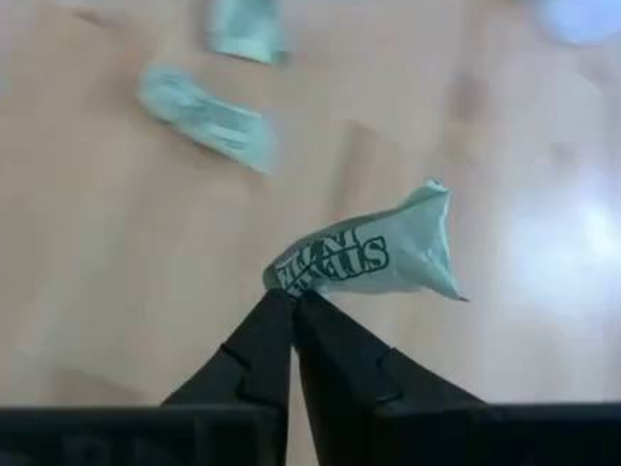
camera range to point 344,66 ... 8.6 inches
point 13,73 distance to camera ... 6.0 inches
nearer of point 564,264 and point 432,314 ... point 432,314
point 127,175 camera distance ... 6.3 inches
point 432,314 → point 127,175 length ... 5.3 inches
